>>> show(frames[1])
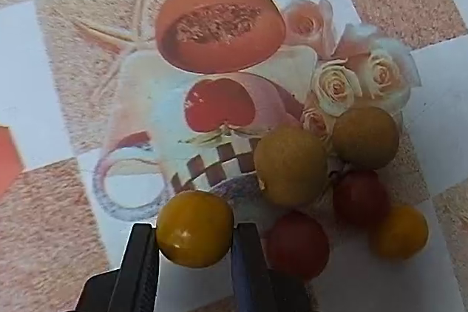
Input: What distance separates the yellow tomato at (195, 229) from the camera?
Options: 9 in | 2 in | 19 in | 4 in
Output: 4 in
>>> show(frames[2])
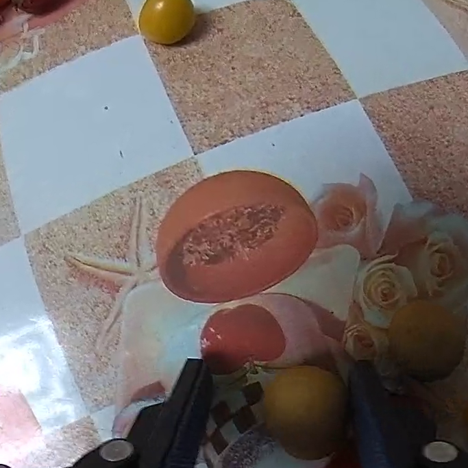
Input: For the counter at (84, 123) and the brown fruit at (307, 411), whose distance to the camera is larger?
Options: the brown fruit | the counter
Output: the counter
